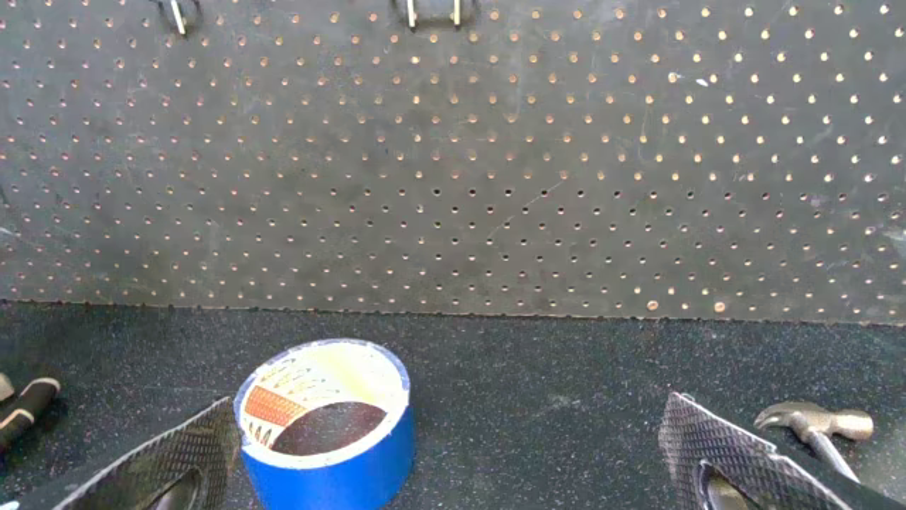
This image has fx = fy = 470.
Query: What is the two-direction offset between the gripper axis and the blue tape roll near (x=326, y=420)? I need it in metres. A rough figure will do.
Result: left: 0.08, down: 0.15
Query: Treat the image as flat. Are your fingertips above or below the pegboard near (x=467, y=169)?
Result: below
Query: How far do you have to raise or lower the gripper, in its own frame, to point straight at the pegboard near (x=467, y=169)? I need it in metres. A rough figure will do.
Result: down: 0.03
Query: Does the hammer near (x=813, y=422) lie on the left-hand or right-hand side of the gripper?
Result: right
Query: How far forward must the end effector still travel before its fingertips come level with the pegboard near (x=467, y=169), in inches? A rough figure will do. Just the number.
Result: 10
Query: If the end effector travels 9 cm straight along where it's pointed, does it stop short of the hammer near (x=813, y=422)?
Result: yes
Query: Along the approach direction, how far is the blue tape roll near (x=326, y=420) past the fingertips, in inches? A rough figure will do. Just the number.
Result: 5
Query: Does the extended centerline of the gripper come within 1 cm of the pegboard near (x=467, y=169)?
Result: no
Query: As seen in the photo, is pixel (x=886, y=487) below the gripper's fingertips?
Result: yes
